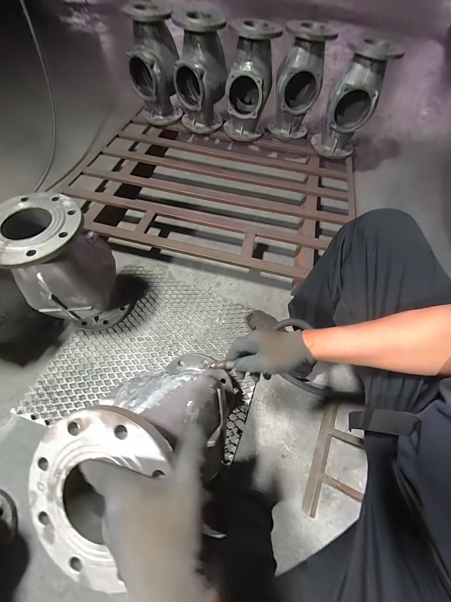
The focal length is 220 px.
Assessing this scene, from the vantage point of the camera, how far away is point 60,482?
287mm

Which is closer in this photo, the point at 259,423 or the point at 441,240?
the point at 259,423

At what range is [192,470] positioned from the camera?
0.252 metres

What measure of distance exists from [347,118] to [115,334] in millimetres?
1442

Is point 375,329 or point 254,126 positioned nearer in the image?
point 375,329

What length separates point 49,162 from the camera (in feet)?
3.951

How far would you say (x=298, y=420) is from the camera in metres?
0.662

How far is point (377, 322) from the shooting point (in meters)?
0.351

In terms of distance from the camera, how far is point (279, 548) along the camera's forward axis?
21.27 inches

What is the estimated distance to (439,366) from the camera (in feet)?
1.022

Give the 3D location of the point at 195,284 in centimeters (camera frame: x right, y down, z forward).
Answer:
(-11.6, -6.2, 87.6)

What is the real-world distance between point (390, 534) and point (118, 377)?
0.680 metres

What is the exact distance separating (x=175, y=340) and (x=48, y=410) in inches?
15.43

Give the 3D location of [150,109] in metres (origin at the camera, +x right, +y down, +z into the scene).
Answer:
(-0.402, -1.020, 1.199)

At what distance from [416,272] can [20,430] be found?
992 millimetres

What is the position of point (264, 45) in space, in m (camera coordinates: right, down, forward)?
(0.153, -1.009, 0.888)

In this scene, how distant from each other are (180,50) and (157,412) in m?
1.607

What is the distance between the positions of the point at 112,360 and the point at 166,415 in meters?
0.460

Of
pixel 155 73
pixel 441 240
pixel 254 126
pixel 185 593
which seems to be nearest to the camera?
pixel 185 593

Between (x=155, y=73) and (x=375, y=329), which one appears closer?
(x=375, y=329)

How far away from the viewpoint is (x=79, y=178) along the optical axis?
0.976 meters

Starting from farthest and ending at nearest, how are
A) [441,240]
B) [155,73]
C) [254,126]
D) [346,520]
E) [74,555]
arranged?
[441,240] > [254,126] > [155,73] > [346,520] > [74,555]

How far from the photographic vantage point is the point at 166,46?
3.152 feet
